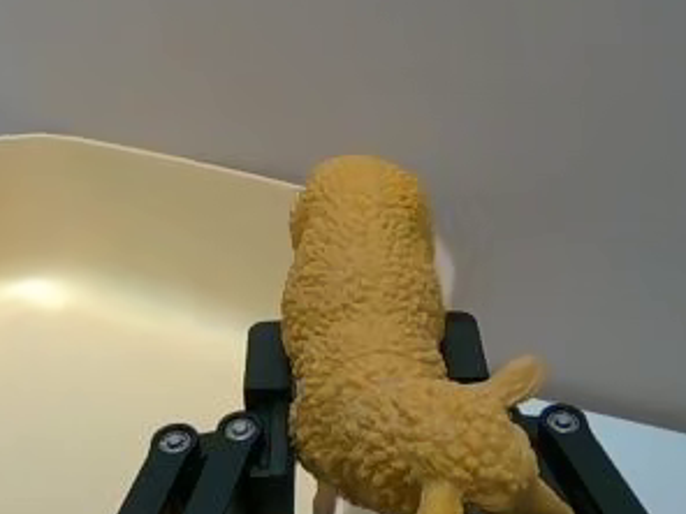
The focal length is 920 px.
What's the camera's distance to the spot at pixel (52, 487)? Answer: 14.0 in.
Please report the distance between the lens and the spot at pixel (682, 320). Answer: 14.9 in.
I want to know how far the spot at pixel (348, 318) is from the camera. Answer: 6.0 in.
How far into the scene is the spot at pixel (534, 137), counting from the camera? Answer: 13.9 in.
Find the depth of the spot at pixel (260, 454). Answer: 5.9 in.
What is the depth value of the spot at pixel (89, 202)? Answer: 17.0 in.
